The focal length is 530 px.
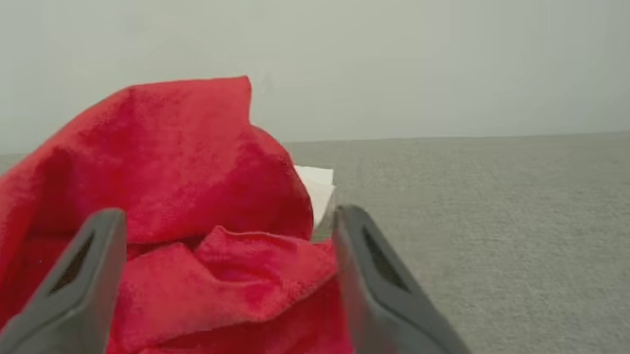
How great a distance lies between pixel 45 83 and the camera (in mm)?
611

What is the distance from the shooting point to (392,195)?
0.343 meters

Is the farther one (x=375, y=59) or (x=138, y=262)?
(x=375, y=59)

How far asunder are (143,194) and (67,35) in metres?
0.471

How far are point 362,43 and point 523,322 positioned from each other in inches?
15.08

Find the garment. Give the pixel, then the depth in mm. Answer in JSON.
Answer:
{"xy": [160, 158], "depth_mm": 204}

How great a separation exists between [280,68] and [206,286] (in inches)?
16.82

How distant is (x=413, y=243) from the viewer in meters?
0.293

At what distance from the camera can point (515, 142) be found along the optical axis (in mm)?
419

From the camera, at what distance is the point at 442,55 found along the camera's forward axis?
560 millimetres

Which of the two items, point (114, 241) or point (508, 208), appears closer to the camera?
point (114, 241)

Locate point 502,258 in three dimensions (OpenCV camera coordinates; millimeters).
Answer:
(95, 42, 279)

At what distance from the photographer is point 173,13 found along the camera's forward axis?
22.19 inches

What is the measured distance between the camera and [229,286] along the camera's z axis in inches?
7.25

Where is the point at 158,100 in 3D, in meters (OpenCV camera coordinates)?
(-0.063, -0.031, 0.205)

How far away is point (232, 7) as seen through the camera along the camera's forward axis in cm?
55.6

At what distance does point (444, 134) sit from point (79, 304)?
0.549m

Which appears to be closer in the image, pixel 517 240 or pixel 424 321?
pixel 424 321
